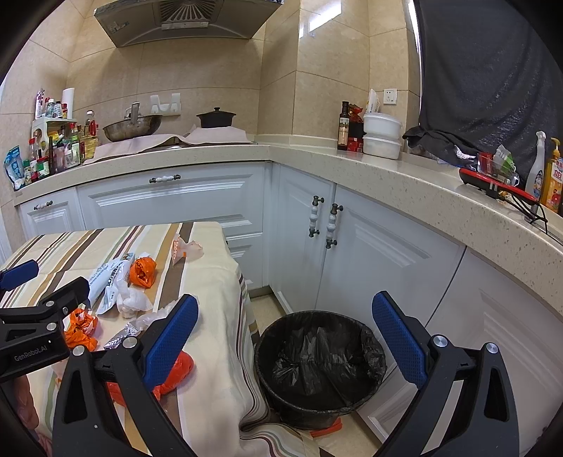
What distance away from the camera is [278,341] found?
0.472 meters

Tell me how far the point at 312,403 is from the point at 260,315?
2.274 feet

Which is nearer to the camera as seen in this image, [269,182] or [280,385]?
[280,385]

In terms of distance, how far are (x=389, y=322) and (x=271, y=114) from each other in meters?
1.190

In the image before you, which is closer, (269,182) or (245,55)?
(269,182)

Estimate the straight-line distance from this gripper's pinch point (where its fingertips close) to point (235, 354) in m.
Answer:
0.158

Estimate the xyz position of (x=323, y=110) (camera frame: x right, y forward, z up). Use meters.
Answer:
(0.184, 0.883, 0.591)

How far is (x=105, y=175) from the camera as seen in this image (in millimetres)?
545

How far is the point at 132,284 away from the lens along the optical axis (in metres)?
0.283

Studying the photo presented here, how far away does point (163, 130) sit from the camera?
39.78 inches

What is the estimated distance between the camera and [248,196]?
85.2 cm

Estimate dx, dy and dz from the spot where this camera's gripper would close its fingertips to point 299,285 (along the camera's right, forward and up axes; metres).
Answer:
(0.052, 0.645, -0.143)

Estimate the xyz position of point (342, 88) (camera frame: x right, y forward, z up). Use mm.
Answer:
(285, 862, 733)

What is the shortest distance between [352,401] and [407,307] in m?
0.213

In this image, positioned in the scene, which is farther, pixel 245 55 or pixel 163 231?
pixel 245 55

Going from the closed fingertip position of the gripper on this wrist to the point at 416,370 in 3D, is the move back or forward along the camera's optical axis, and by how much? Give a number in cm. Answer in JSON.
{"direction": "back", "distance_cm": 7.0}

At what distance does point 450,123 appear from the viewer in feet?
2.056

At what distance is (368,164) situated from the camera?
36.7cm

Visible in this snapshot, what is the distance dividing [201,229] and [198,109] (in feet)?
3.230

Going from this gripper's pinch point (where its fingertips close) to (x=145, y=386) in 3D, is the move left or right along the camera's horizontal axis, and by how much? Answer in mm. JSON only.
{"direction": "left", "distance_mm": 46}

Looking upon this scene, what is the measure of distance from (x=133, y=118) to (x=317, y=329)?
98.4 cm

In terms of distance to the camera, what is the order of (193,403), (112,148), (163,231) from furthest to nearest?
(112,148)
(163,231)
(193,403)

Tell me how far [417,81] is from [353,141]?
1.647ft

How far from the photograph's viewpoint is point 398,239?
364 mm

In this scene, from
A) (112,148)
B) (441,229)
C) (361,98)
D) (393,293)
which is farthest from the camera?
(361,98)

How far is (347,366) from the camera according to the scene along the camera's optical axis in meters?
0.442

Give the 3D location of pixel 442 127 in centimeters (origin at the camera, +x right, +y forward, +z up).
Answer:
(68.9, 66.2, 47.5)
